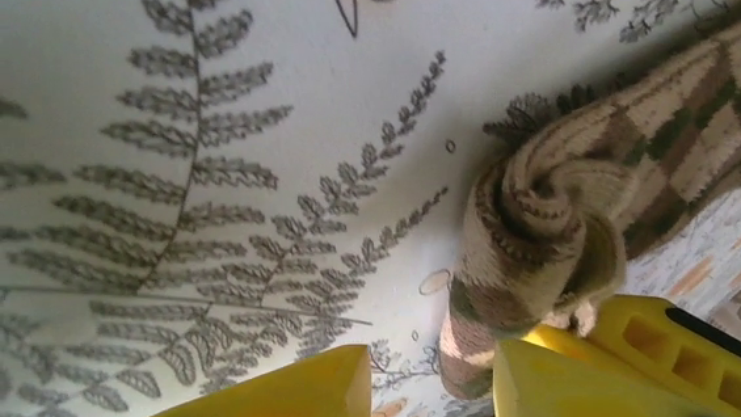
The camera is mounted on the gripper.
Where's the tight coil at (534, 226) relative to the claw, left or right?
Right

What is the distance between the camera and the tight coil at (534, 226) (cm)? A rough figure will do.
Approximately 8 centimetres

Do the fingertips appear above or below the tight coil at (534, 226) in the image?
Below

